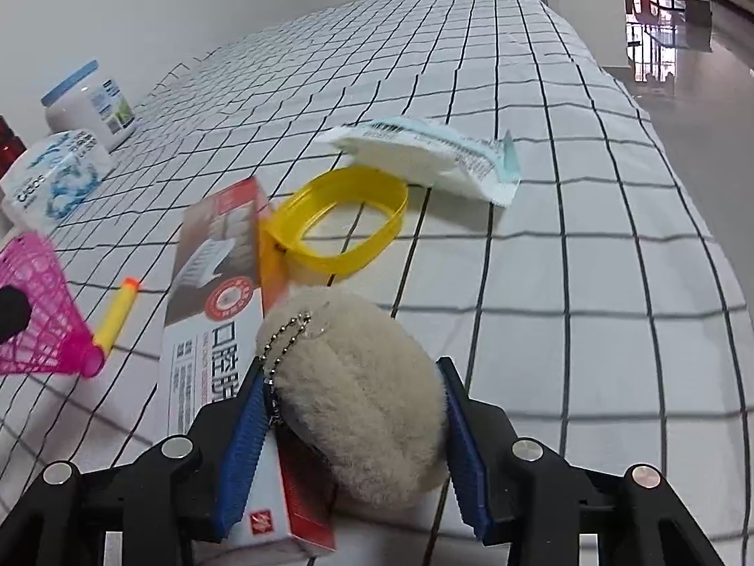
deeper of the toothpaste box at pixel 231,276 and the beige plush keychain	The toothpaste box
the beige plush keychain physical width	3.6 centimeters
